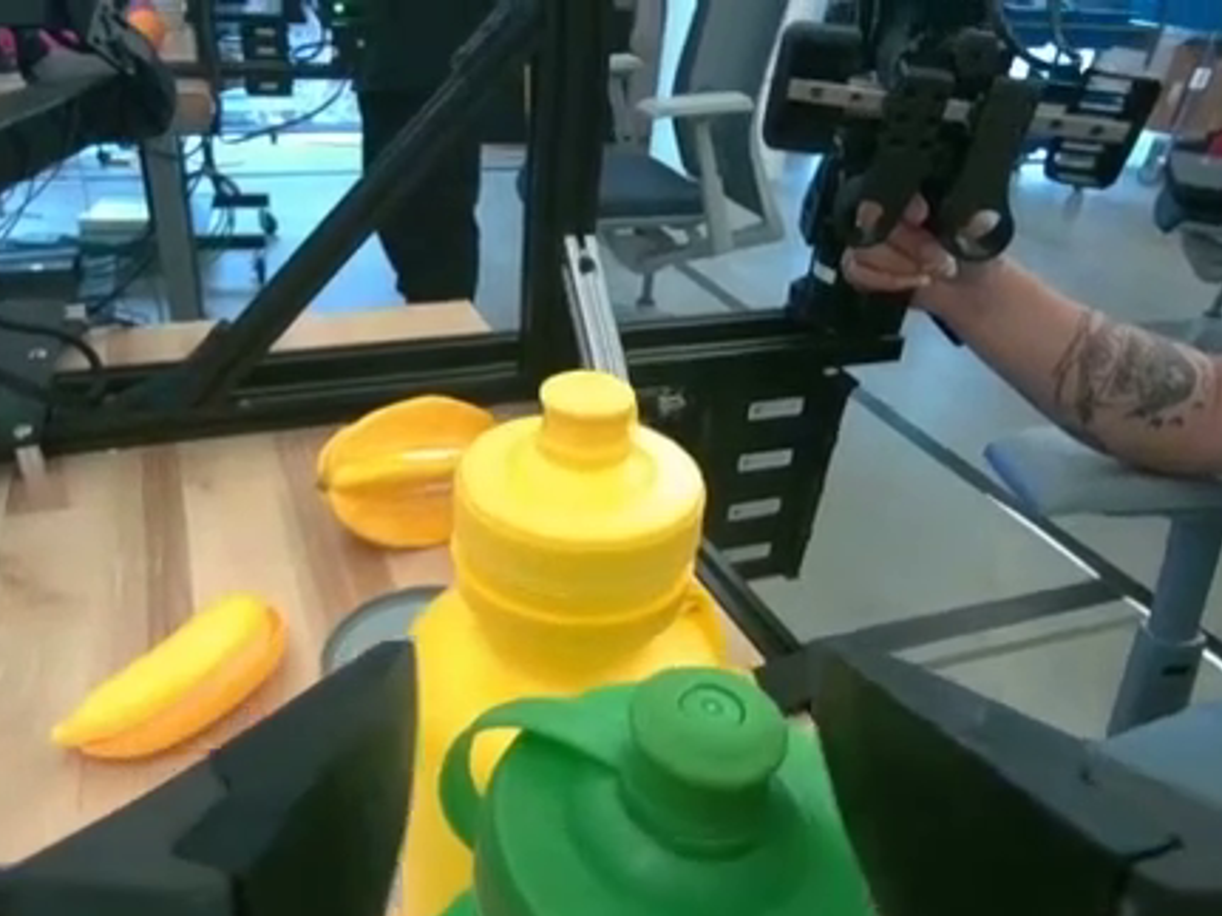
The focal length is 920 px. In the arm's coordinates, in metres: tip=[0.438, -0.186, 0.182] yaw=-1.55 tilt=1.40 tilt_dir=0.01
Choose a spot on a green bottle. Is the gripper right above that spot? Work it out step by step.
Green bottle: at (659, 826)
Spot straight below the gripper: (624, 724)
Gap right in the picture ≈ 0.003 m
Gap up in the picture ≈ -0.013 m
Picture right, in the arm's axes = (cos(yaw), sin(yaw)) = (cos(-1.55), sin(-1.55)) = (0.021, -1.000)
Picture up, in the arm's axes = (-sin(yaw), cos(yaw)) = (1.000, 0.021)
Move = gap right × picture right + gap up × picture up = 0.003 × (0.021, -1.000) + (-0.013) × (1.000, 0.021) = (-0.013, -0.003) m
Target = tip + move = (0.438, -0.186) + (-0.013, -0.003) = (0.425, -0.189) m
Distance to move = √((-0.013)² + (-0.003)²) = 0.013 m
Lined up (within 0.02 m)? 0.013 < 0.02, so yes
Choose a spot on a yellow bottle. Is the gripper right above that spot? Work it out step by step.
Yellow bottle: at (568, 571)
Spot straight below the gripper: (624, 724)
Gap right in the picture ≈ -0.005 m
Gap up in the picture ≈ 0.050 m
Picture right, in the arm's axes = (cos(yaw), sin(yaw)) = (cos(-1.55), sin(-1.55)) = (0.021, -1.000)
Picture up, in the arm's axes = (-sin(yaw), cos(yaw)) = (1.000, 0.021)
Move = gap right × picture right + gap up × picture up = -0.005 × (0.021, -1.000) + 0.050 × (1.000, 0.021) = (0.050, 0.006) m
Target = tip + move = (0.438, -0.186) + (0.050, 0.006) = (0.488, -0.180) m
Distance to move = √(0.050² + 0.006²) = 0.050 m
Lined up (within 0.02 m)? 0.050 ≥ 0.02, so no
